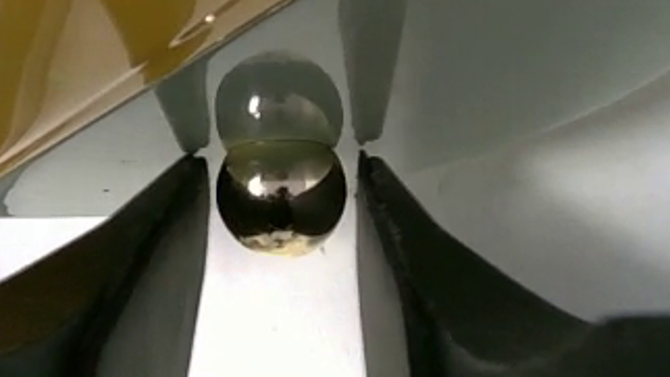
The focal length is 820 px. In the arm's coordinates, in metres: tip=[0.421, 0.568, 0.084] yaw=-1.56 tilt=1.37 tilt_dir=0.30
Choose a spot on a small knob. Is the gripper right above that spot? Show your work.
Small knob: pixel (281, 167)
Going straight down, the gripper lands at: (282, 176)
Gap right in the picture ≈ 0.013 m
Gap up in the picture ≈ -0.003 m
Picture right, in the arm's axes = (cos(yaw), sin(yaw)) = (cos(-1.56), sin(-1.56)) = (0.011, -1.000)
Picture up, in the arm's axes = (-sin(yaw), cos(yaw)) = (1.000, 0.011)
Move = gap right · picture right + gap up · picture up = 0.013 · (0.011, -1.000) + (-0.003) · (1.000, 0.011) = (-0.003, -0.013) m
Goal = tip + move = (0.421, 0.568) + (-0.003, -0.013) = (0.418, 0.555) m
Distance to move = √((-0.003)² + (-0.013)²) = 0.013 m
Lined up (within 0.02 m)? 0.013 < 0.02, so yes
